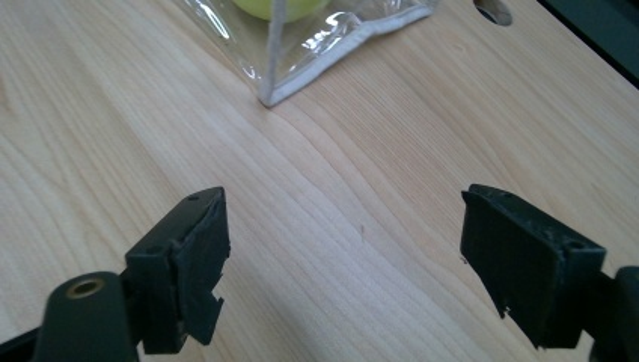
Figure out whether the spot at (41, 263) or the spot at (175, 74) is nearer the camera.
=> spot at (41, 263)
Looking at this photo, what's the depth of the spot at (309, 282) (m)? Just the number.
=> 0.162
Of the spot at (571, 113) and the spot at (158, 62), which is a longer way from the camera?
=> spot at (571, 113)
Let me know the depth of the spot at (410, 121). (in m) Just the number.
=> 0.231
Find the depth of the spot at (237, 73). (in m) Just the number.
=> 0.201
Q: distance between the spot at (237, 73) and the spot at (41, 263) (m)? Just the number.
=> 0.136
